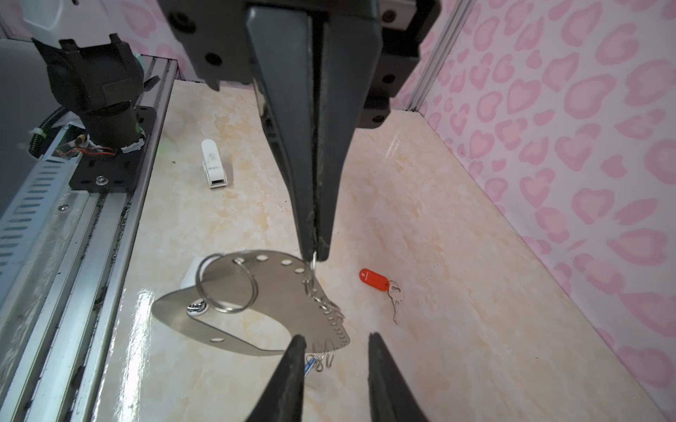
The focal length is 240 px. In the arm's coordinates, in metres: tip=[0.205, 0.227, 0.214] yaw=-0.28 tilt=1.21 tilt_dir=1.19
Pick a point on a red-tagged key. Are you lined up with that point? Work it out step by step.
Red-tagged key: pixel (379, 282)
Where the gripper would land if lowered straight down: (283, 403)
Error right in the picture: about 0.124 m
Error up in the picture: about 0.140 m
Picture right, in the arm's axes = (cos(yaw), sin(yaw)) = (cos(-0.28), sin(-0.28)) = (0.961, -0.276)
Picture up, in the arm's axes = (-sin(yaw), cos(yaw)) = (0.276, 0.961)
Move = error right * picture right + error up * picture up = 0.124 * (0.961, -0.276) + 0.140 * (0.276, 0.961) = (0.158, 0.100) m
New position = tip + move = (0.205, 0.227) + (0.158, 0.100) = (0.363, 0.327) m
Distance to move = sqrt(0.158^2 + 0.100^2) = 0.187 m
Lined up (within 0.02 m)? 0.187 >= 0.02, so no
